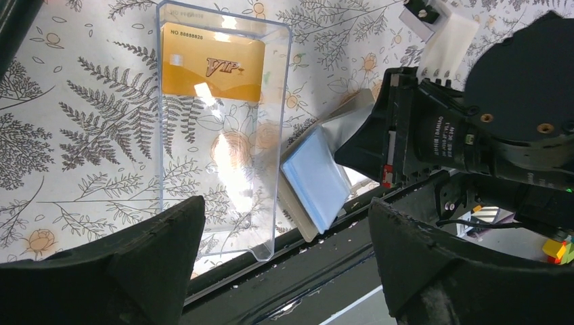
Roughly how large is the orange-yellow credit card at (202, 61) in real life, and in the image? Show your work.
True size ≈ 8.6 cm
Edges: (162, 58), (262, 66)
Size in pixels = √((262 − 162)² + (66 − 58)²) = 100 px
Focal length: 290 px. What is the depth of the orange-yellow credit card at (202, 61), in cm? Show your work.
Distance from the camera = focal length × true size ÷ size in pixels = 290 × 8.6 ÷ 100 = 24.9 cm
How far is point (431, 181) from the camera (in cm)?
41.8
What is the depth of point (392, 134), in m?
0.240
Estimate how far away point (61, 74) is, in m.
0.218
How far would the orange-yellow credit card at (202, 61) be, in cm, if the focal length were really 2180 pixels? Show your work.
Distance from the camera = focal length × true size ÷ size in pixels = 2180 × 8.6 ÷ 100 = 187.5 cm
